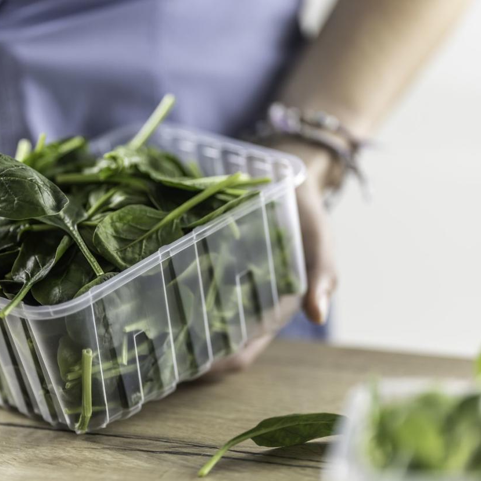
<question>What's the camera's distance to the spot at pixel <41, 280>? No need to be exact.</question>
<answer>Around 420 mm</answer>
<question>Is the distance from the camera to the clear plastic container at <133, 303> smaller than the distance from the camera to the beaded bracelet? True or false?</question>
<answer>True</answer>
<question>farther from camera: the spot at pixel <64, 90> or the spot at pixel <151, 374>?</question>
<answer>The spot at pixel <64, 90></answer>
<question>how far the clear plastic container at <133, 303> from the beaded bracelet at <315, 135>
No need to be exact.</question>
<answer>Around 207 mm</answer>
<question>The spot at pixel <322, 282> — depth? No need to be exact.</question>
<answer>Around 521 mm</answer>
